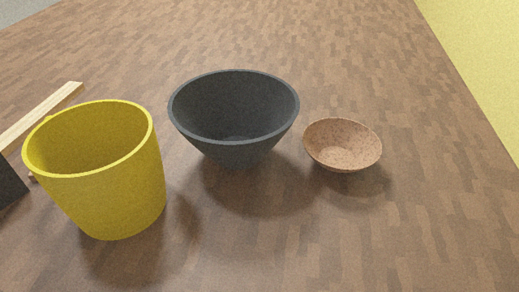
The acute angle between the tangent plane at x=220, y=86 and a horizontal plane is 65°.
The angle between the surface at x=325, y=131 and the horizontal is 50°.
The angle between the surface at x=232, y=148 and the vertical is 21°.
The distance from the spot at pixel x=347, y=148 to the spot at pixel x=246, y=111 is 122 mm.
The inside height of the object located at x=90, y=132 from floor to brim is 82 mm.
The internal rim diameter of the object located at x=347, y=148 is 78 mm.
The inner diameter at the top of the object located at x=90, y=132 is 85 mm.
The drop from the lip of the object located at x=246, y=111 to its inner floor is 66 mm.
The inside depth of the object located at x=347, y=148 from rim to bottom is 25 mm.
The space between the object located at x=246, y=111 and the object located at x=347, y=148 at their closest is 21 mm.
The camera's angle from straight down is 48°.
